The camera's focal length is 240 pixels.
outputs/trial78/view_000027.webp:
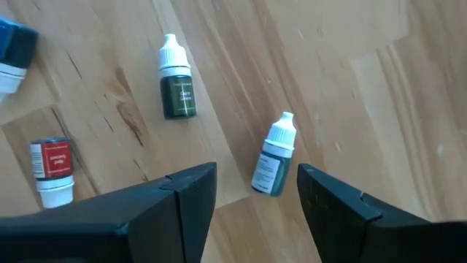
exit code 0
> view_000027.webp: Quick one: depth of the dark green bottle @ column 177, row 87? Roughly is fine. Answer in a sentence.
The dark green bottle @ column 177, row 87 has a depth from the camera of 13 centimetres.
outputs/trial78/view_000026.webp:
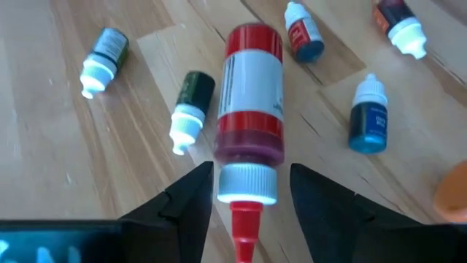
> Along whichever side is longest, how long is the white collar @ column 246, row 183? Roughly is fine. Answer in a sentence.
Taking its longest dimension, the white collar @ column 246, row 183 measures about 2 centimetres.
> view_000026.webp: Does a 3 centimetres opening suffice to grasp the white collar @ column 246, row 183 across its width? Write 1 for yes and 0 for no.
1
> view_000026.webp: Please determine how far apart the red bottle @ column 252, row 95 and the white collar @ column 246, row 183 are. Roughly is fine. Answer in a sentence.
distance from the red bottle @ column 252, row 95 to the white collar @ column 246, row 183 is roughly 4 centimetres
